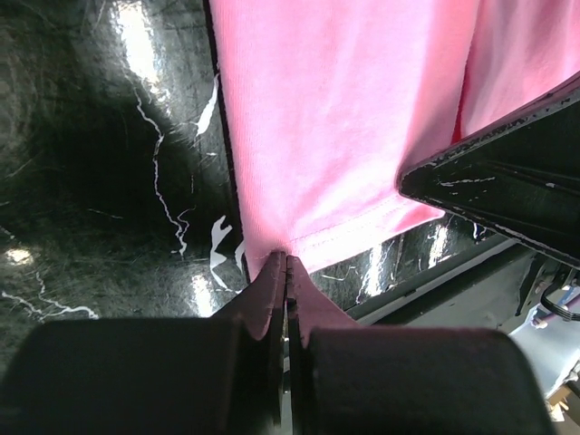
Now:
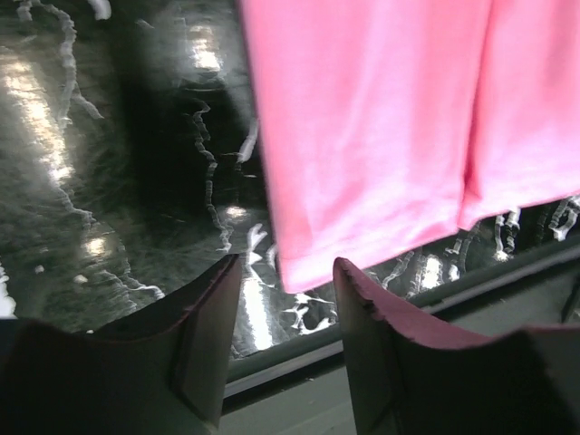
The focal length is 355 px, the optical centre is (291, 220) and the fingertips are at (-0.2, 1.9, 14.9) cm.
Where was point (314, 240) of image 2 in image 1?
[289, 231]
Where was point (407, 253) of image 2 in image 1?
[390, 240]
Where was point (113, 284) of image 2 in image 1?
[21, 310]
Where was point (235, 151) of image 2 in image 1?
[187, 120]
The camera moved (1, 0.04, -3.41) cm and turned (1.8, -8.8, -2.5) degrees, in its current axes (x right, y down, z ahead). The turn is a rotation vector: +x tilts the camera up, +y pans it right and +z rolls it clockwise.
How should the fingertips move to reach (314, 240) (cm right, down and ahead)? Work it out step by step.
Match in image 1: (289, 231)
Lens distortion: small
Without the rotation = (289, 231) rotated by (-1.8, 8.8, 2.5) degrees = (343, 243)
Parallax in x = 343 - 314 = 29 px
Pixels from centre = 343 - 291 = 52 px
Depth = (focal length * move right - pixels from centre * move ahead) / parallax = (355 * 1 - 52 * (-3.41)) / 29 = (355 - (-177.32)) / 29 = 532.32 / 29 = 18.4 cm
Right of the camera = (x - centre x) * depth / focal length = (314 - 291) * 18.4 / 355 = 1.2 cm
Down from the camera = (y - centre y) * depth / focal length = (240 - 220) * 18.4 / 355 = 1.0 cm
Offset = (right, down, depth) - fingertips = (1.2, 1.0, 18.4) - (-0.2, 1.9, 14.9) = (1.4, -0.9, 3.5) cm
Between the fingers? no
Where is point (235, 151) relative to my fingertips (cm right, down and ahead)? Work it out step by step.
Match in image 1: (187, 120)
Lens distortion: small
Without the rotation = (187, 120) rotated by (-1.8, 8.8, 2.5) degrees = (249, 132)
Parallax in y = 132 - 151 = -19 px
Pixels from centre = 132 - 220 = -88 px
Depth = (focal length * move down - pixels from centre * move ahead) / parallax = (355 * 0.04 - (-88) * (-3.41)) / (-19) = (14.2 - 300.08) / (-19) = -285.88 / (-19) = 15.0 cm
Right of the camera = (x - centre x) * depth / focal length = (235 - 291) * 15.0 / 355 = -2.4 cm
Down from the camera = (y - centre y) * depth / focal length = (151 - 220) * 15.0 / 355 = -2.9 cm
Offset = (right, down, depth) - fingertips = (-2.4, -2.9, 15.0) - (-0.2, 1.9, 14.9) = (-2.2, -4.8, 0.1) cm
Between the fingers? no
